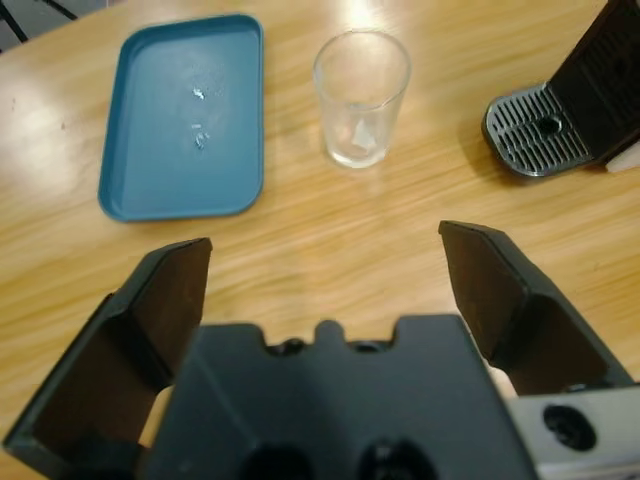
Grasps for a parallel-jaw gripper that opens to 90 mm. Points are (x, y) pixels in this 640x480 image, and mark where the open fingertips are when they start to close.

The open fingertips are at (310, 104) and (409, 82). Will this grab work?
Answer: Yes

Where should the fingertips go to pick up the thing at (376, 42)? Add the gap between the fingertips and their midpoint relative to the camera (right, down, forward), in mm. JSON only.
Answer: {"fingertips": [[306, 92], [415, 91]], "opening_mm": 90, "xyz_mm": [28, -139, 246]}

